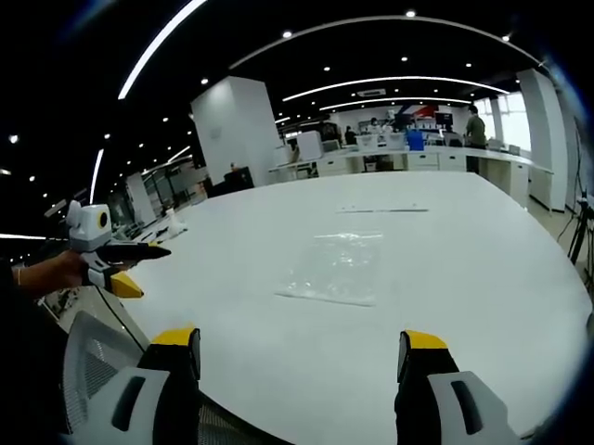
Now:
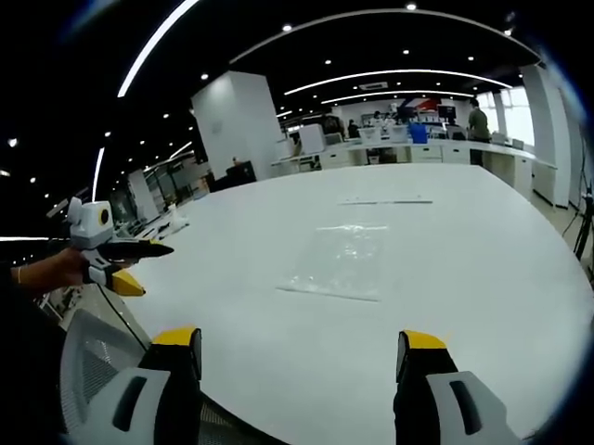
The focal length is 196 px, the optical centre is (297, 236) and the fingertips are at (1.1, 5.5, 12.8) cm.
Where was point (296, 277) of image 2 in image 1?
[294, 284]
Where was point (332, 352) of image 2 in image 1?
[330, 356]
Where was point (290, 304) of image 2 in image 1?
[287, 309]
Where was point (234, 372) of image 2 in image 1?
[232, 374]
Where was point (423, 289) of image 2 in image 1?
[418, 295]
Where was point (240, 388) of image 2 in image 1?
[239, 391]
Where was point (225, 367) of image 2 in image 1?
[224, 370]
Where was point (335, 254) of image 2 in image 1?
[331, 261]
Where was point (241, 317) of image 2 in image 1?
[239, 322]
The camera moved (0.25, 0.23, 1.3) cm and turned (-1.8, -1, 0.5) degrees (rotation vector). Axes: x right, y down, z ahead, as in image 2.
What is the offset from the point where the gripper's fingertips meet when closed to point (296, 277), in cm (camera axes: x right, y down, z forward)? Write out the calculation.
In image 1: (294, 284)
Lens distortion: small
Corrected for the turn = (294, 284) rotated by (1.8, 1, -0.5) degrees = (298, 278)
Parallax in x = 298 - 296 = 2 px, too small to triangulate
Estimated depth ≈ 34.3 cm
Right of the camera ≈ -0.2 cm
Down from the camera ≈ 7.4 cm
Offset = (right, down, depth) - fingertips = (-0.2, 7.4, 34.3) - (1.1, 5.5, 12.8) = (-1.3, 1.9, 21.5) cm
Between the fingers? no
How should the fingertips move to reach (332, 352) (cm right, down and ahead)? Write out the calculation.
In image 1: (330, 356)
Lens distortion: too large to triangulate
Estimated depth ≈ 19.8 cm
Right of the camera ≈ 4.1 cm
Down from the camera ≈ 13.7 cm
Offset = (right, down, depth) - fingertips = (4.1, 13.7, 19.8) - (1.1, 5.5, 12.8) = (3.0, 8.2, 7.0) cm
Between the fingers? no
